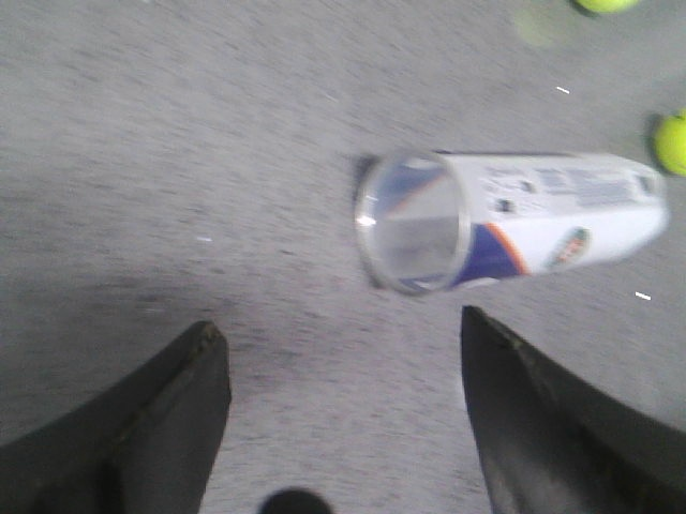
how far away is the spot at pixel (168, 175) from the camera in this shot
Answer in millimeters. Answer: Close to 228 millimeters.
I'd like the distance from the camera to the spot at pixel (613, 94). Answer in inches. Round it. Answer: Maybe 18 inches.
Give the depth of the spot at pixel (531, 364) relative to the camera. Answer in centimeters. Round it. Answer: It's about 9 centimeters away.
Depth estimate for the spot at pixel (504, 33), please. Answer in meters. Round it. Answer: I'd say 0.39 meters.
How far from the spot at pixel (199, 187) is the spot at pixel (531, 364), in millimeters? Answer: About 178 millimeters apart.
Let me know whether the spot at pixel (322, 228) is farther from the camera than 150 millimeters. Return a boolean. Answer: True
